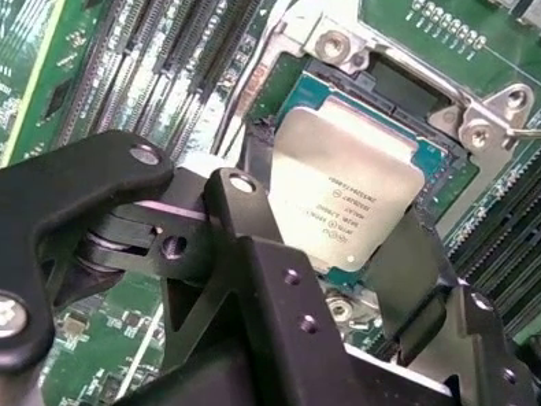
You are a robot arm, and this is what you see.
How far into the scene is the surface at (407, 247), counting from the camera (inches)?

The surface at (407, 247) sits about 5.6 in away.

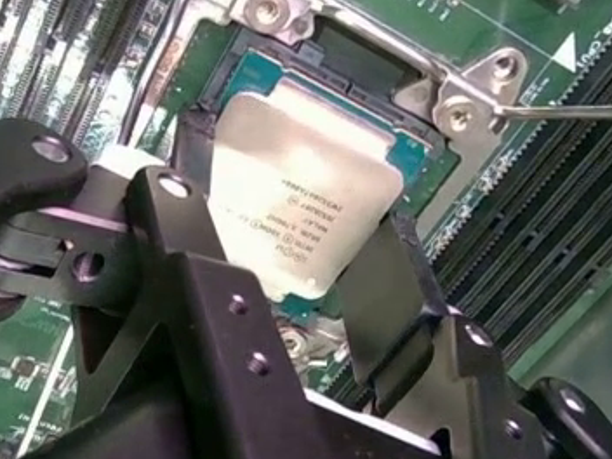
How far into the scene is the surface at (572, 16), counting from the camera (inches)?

The surface at (572, 16) sits about 5.7 in away.

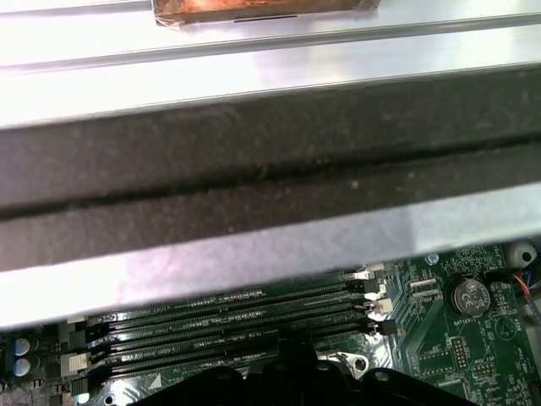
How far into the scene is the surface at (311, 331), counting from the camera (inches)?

The surface at (311, 331) sits about 6.8 in away.

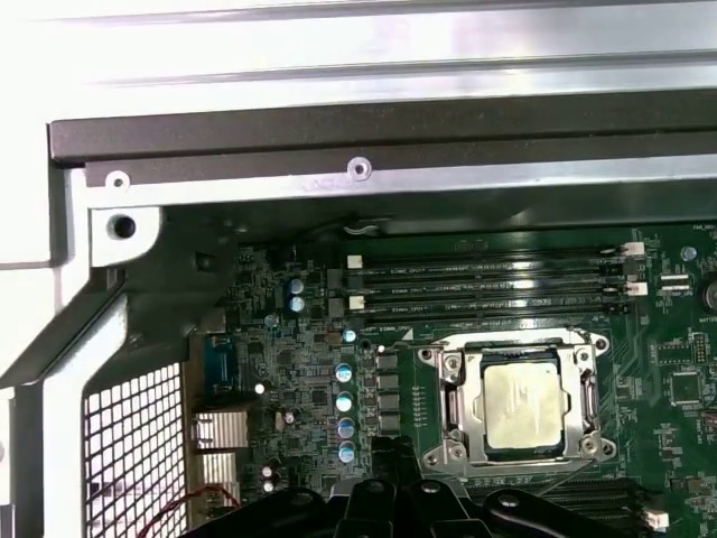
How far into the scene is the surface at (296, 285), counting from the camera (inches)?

The surface at (296, 285) sits about 9.1 in away.

